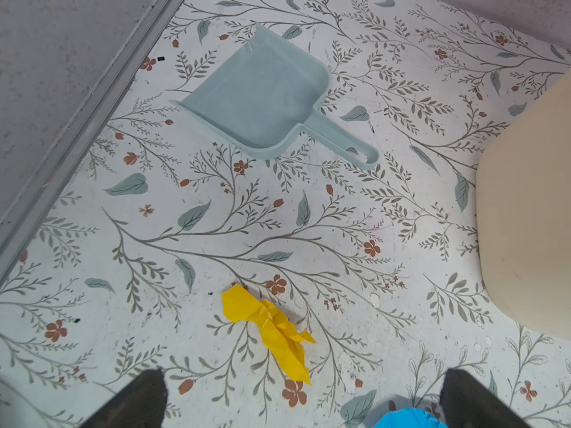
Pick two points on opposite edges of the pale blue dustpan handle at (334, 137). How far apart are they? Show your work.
Real size ≈ 8.0 cm
Edges: (306, 119), (375, 164)
Apparent size = √((375 − 306)² + (164 − 119)²) = 82 px
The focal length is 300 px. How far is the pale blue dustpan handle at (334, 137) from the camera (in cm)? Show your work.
Depth = focal length × real size / apparent size = 300 × 8.0 / 82 = 29.3 cm
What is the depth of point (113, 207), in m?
0.25
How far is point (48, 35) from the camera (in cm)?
27.4
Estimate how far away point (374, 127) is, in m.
0.32
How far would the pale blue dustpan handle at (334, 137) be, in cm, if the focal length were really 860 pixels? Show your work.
Depth = focal length × real size / apparent size = 860 × 8.0 / 82 = 83.9 cm
